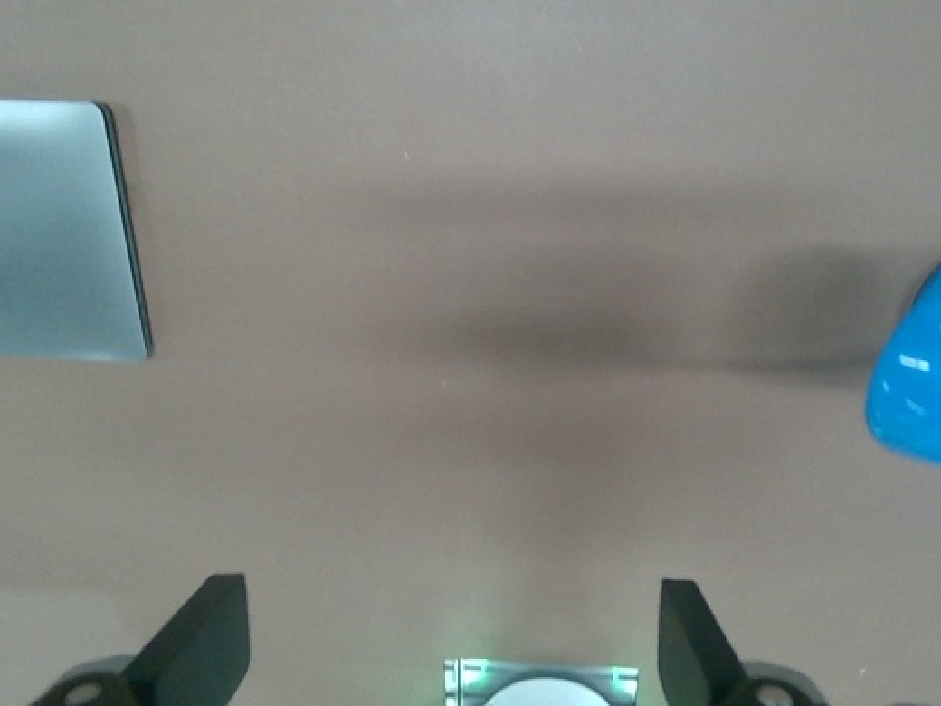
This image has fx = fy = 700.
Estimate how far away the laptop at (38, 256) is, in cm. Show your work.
Physical size ~ 21.4 cm
Edges: (38, 102), (38, 355)
Size in pixels = 355 - 102 = 253 px
Depth = focal length * physical size / size in pixels = 700 * 21.4 / 253 = 59.2 cm
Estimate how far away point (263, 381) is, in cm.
61.1
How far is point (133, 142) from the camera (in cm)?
54.2
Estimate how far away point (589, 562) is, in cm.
66.1
